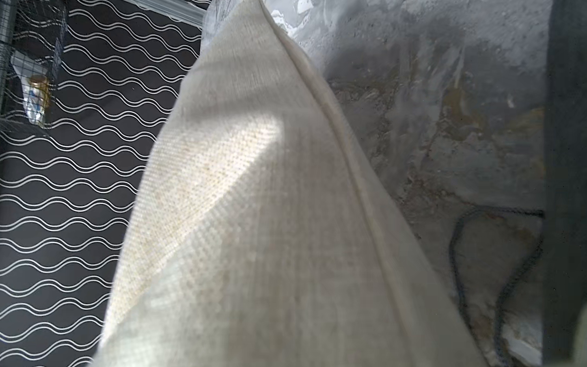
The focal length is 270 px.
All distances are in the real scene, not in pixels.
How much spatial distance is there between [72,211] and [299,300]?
724mm

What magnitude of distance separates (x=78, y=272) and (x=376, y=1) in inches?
29.26

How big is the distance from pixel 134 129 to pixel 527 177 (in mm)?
746

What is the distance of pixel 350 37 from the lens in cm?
23.6

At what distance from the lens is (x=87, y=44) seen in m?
0.611

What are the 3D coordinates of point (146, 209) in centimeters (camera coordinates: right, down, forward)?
(-5.5, 0.9, 10.0)

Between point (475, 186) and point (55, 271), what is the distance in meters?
0.768

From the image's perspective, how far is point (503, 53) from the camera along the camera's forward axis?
14.4 cm

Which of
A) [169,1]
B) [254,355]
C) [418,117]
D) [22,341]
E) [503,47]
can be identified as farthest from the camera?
[169,1]

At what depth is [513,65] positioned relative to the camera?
13.9 cm

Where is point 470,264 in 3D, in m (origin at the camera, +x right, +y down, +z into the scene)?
(0.094, 0.040, 0.151)

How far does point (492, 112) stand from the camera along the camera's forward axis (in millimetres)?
146

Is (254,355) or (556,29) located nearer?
(254,355)

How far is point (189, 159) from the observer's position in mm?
101

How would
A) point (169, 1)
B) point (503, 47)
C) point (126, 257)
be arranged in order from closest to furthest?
1. point (126, 257)
2. point (503, 47)
3. point (169, 1)

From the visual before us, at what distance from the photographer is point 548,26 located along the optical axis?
11.7 cm

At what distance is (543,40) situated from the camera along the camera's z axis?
5.14 inches

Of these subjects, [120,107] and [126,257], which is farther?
[120,107]

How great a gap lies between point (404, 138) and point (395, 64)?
5.3 centimetres

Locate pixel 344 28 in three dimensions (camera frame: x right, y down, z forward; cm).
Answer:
(4.6, -13.1, 24.3)

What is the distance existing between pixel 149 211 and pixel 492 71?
0.586 ft

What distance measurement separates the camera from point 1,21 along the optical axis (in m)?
0.509

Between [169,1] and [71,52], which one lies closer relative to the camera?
[71,52]
